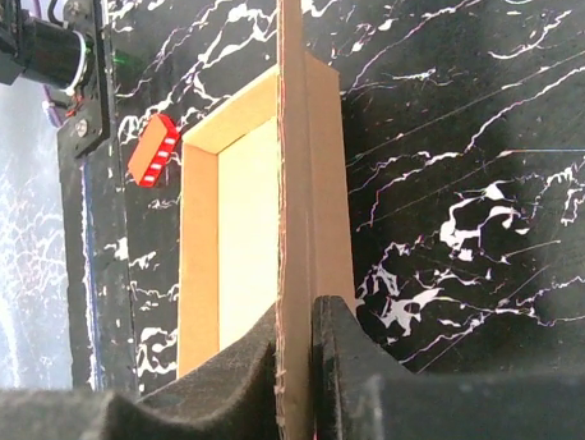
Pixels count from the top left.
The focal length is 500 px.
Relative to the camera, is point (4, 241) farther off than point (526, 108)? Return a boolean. true
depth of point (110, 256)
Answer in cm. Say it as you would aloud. fifty-one centimetres
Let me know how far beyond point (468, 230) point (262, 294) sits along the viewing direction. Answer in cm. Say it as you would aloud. eight centimetres
